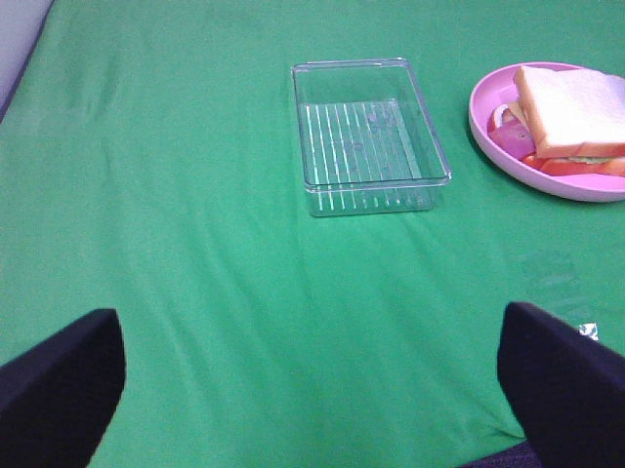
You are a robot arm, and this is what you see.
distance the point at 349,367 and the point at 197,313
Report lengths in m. 0.130 m
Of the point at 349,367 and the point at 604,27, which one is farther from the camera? the point at 604,27
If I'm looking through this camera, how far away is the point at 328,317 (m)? 0.398 m
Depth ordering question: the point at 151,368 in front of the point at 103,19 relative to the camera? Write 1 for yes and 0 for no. 1
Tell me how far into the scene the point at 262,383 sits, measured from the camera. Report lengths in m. 0.363 m
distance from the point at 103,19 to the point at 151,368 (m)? 0.536 m
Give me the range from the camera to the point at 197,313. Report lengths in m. 0.398 m
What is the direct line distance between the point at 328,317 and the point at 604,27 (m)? 0.611 m
